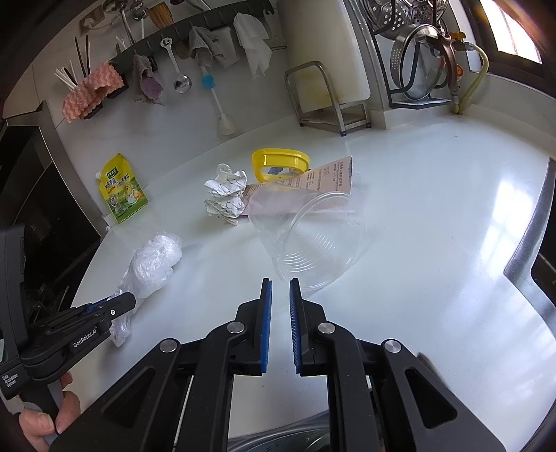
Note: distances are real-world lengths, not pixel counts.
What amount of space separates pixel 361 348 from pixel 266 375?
7.4cm

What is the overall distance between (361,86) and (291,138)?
9.37 inches

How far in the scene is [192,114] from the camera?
0.458 metres

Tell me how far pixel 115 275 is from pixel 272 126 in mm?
521

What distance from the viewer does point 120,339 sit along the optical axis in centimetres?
15.3

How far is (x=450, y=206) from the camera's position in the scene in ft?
0.518

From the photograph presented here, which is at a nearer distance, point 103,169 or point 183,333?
point 183,333

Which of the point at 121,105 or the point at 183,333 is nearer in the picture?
the point at 183,333

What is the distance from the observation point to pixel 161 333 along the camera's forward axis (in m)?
0.160

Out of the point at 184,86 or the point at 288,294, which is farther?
the point at 184,86

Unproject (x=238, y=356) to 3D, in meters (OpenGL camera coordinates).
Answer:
(-0.014, -0.040, -0.064)

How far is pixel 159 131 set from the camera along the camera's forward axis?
17.80 inches

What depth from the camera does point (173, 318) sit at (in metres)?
0.170

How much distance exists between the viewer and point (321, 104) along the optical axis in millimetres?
395

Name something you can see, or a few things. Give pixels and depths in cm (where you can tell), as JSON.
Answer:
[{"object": "bag", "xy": [156, 257], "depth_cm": 18.0}, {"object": "yellow lid", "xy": [280, 163], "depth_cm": 23.2}, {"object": "clear plastic cup", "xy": [313, 240]}, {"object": "metal rack", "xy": [330, 97], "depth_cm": 33.8}, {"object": "pink leaflet", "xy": [313, 177], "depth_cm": 22.2}]

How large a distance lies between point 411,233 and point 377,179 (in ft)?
0.330

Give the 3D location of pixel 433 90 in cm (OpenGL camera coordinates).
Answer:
(36.4, 34.4, -31.0)

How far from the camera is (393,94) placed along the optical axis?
0.311 m
